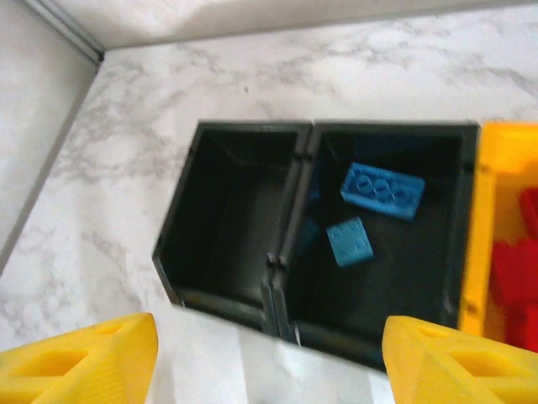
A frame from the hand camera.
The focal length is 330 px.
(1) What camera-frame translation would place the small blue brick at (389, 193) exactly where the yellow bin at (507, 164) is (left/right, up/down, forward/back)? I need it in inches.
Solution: Right by 2.8 in, up by 0.8 in, back by 1.7 in.
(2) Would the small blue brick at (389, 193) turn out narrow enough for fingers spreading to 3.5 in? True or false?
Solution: True.
